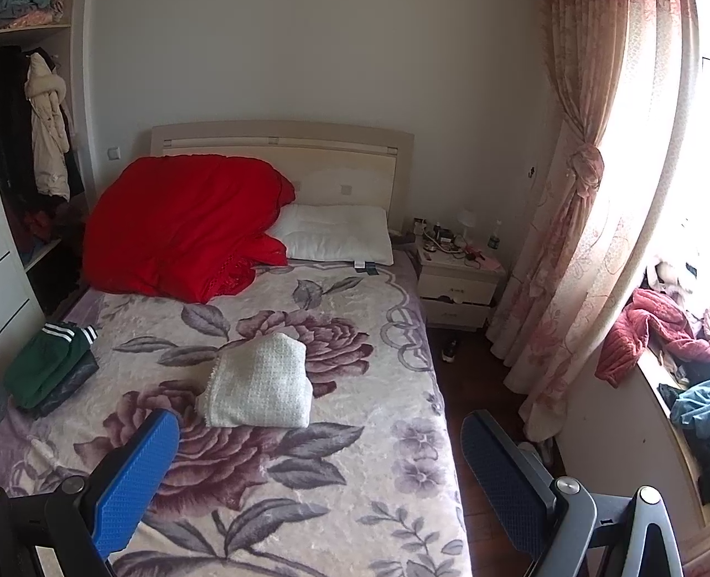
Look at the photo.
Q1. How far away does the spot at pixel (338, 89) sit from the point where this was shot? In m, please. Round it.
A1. 1.50 meters

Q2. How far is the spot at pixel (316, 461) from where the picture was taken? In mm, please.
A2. 834 millimeters

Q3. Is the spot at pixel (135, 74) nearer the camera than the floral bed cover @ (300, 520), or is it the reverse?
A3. the floral bed cover @ (300, 520)

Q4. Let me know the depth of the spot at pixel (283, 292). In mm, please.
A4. 1438 millimeters

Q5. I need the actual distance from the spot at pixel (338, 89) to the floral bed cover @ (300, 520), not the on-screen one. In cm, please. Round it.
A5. 175 centimeters

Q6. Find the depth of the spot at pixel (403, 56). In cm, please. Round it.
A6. 140 centimeters

